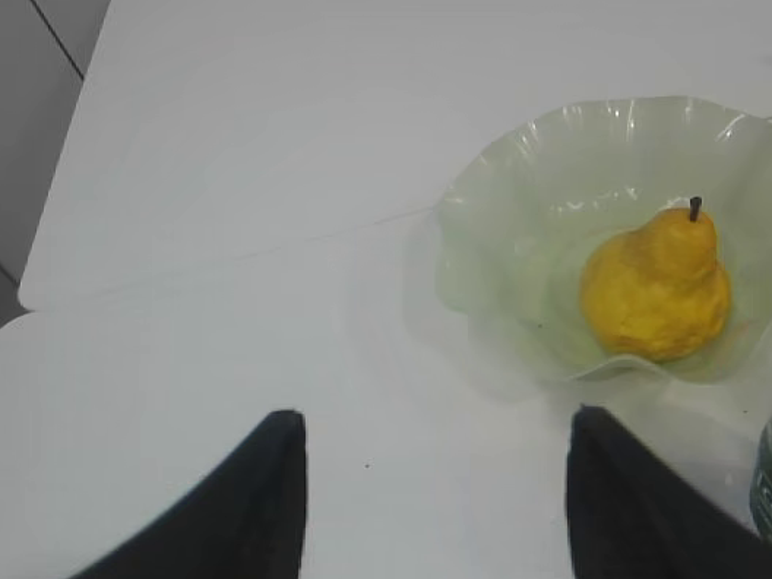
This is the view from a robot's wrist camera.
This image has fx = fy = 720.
When you look at this photo, can you tell me which of the two, the yellow pear or the pale green plate, is positioned farther away from the camera that took it? Tell me briefly.
I think the pale green plate.
width of the yellow pear? I need it in centimetres. Tell me briefly.
Looks like 6.8 centimetres.
How far off is the yellow pear at pixel <657, 282> from the pale green plate at pixel <585, 173>? I need it in centimetres. Tell me briefly.
The distance is about 14.2 centimetres.
